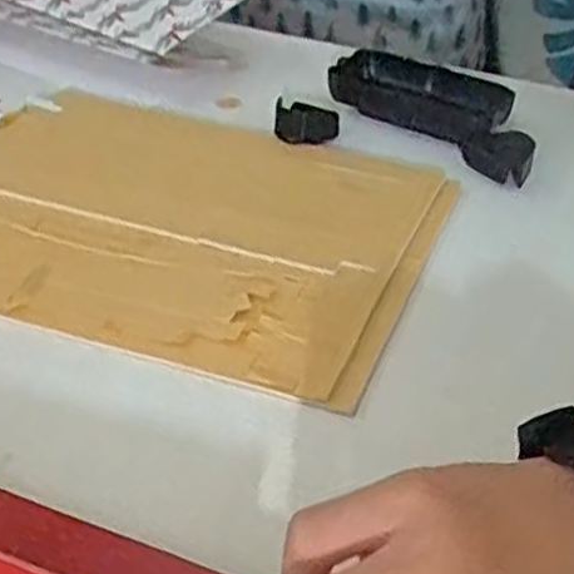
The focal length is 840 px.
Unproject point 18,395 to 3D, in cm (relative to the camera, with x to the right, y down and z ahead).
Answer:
(-10.7, 4.4, 34.4)

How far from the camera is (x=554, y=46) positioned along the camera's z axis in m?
1.39

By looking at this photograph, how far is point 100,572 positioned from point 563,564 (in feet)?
0.47

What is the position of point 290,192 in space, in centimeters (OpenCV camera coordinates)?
(0.2, -4.9, 45.0)

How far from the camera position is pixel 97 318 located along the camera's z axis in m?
0.38

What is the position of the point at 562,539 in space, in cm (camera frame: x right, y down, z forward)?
(7.5, 6.9, 21.9)

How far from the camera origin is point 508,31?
1.37 meters

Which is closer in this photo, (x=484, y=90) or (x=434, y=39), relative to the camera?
(x=484, y=90)

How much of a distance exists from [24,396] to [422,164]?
0.853ft

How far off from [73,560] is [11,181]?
25.5 cm

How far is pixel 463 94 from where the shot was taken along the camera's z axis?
0.52 metres

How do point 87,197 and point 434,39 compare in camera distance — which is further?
point 434,39

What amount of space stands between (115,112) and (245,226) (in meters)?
0.14

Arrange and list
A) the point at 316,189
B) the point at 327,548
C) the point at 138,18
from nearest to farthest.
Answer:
1. the point at 327,548
2. the point at 316,189
3. the point at 138,18

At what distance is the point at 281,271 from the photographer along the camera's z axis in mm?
401

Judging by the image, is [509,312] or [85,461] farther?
[509,312]

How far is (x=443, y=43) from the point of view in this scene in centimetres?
136.8

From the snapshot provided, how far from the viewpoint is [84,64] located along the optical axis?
0.56 m

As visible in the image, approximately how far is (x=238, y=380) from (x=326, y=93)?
0.825ft

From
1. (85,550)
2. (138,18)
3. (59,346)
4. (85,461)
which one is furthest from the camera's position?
(138,18)

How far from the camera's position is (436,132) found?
1.684ft

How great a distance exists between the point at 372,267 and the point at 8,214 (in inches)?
7.28

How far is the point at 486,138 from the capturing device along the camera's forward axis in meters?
0.49
